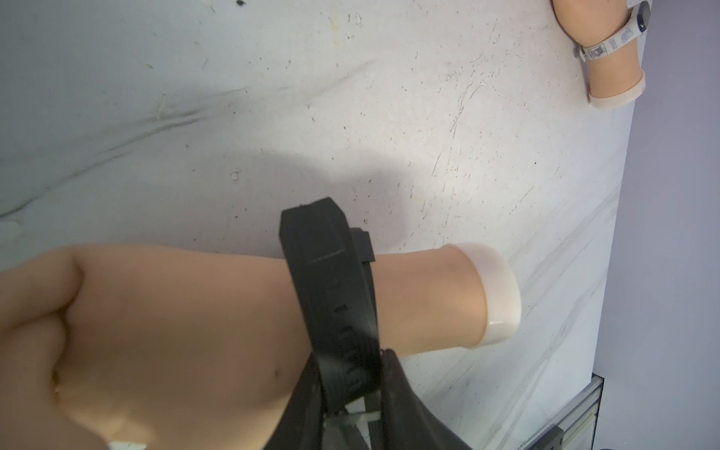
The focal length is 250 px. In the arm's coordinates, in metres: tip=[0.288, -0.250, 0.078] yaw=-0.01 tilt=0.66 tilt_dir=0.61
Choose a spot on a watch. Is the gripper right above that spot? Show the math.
Watch: at (636, 27)
Going straight down, the gripper lands at: (354, 364)
Offset right in the picture ~ 0.339 m
Offset up in the picture ~ 0.213 m
Picture right, in the arm's axes = (cos(yaw), sin(yaw)) = (cos(-0.01), sin(-0.01)) = (1.000, -0.010)
Picture up, in the arm's axes = (-sin(yaw), cos(yaw)) = (0.010, 1.000)
Move = offset right * picture right + offset up * picture up = 0.339 * (1.000, -0.010) + 0.213 * (0.010, 1.000) = (0.341, 0.210) m
Target = tip + move = (0.288, -0.250) + (0.341, 0.210) = (0.629, -0.040) m
Distance to move = sqrt(0.341**2 + 0.210**2) = 0.400 m
Lined up (within 0.02 m)? 0.400 >= 0.02, so no
